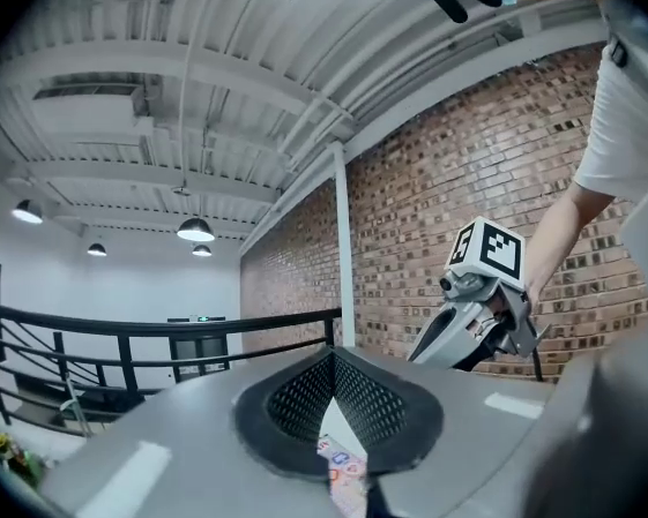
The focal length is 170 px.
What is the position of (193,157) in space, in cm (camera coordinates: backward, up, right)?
(-200.6, 146.0, -188.1)

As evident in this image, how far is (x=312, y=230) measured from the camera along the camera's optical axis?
207.3 centimetres

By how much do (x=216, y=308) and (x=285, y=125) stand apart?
520.2 cm

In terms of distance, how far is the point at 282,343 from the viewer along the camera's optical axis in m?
2.589

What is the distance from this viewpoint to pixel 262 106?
57.34 inches

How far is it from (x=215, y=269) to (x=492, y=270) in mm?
5907

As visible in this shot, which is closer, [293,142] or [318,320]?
[318,320]

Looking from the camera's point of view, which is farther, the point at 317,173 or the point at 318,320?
the point at 317,173

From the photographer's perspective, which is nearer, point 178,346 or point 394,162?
point 394,162

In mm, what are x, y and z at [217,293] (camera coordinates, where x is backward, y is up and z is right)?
(-4887, -1043, -3258)

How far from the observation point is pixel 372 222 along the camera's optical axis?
132.9cm

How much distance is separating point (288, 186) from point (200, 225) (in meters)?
1.611

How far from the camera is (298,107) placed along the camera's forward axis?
4.108 ft

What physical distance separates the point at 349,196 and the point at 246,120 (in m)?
1.478

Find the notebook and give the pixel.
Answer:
(344, 479)

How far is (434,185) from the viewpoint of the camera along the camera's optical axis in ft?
3.041

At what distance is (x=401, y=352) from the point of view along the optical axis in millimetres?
1022

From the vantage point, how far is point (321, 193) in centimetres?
197.3
